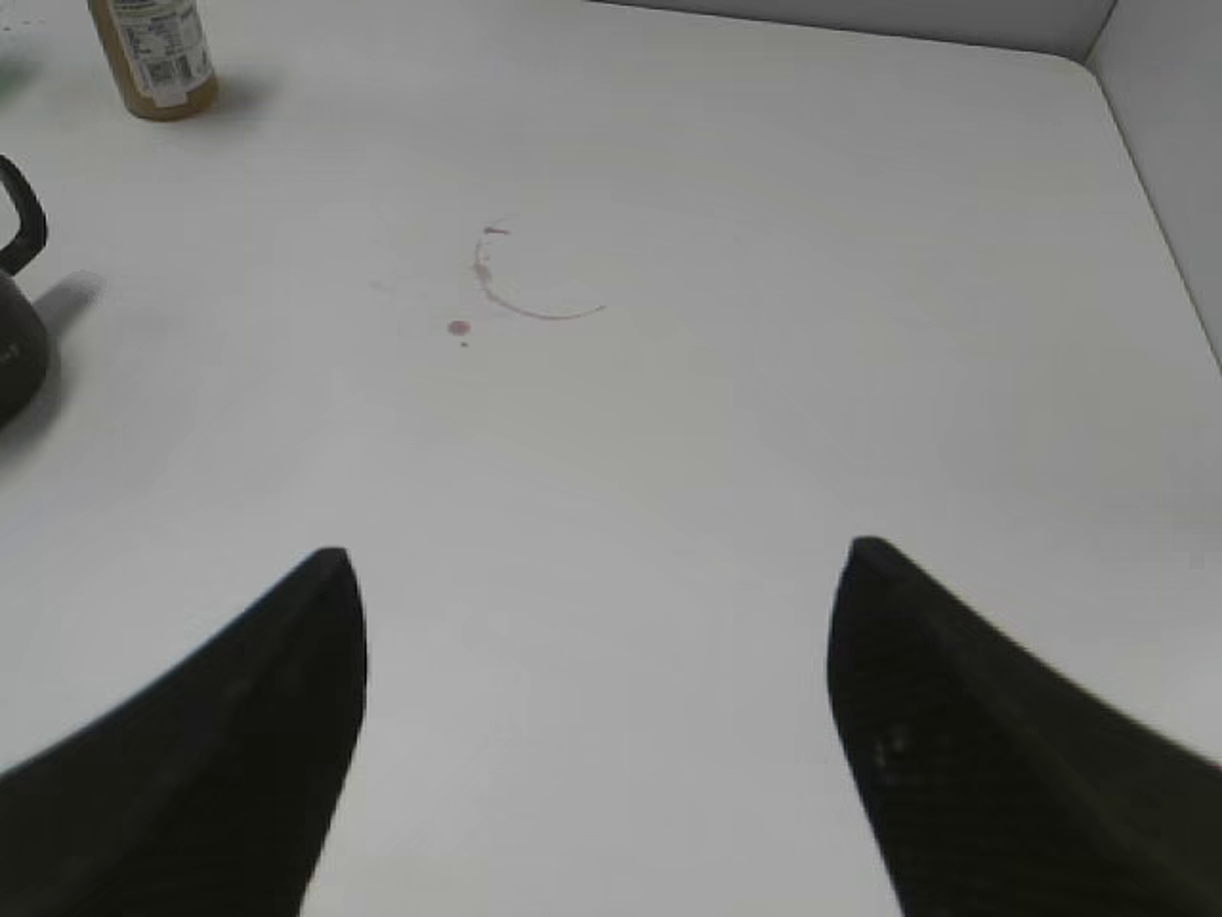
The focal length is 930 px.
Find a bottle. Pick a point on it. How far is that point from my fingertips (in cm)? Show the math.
Where the fingertips would meet: pixel (606, 620), depth: about 12.1 cm
Bottle: pixel (155, 42), depth: about 48.0 cm
Forward = object depth - fingertip depth = 48.0 - 12.1 = 35.9 cm
Right of the fingertips: about -23.2 cm
Down from the fingertips: about -21.9 cm
Total distance = sqrt(forward^2 + right^2 + down^2) = sqrt(35.9^2 + (-23.2)^2 + (-21.9)^2) = 48.0 cm
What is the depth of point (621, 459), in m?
0.398
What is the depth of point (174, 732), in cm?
7.8
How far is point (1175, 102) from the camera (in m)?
0.525
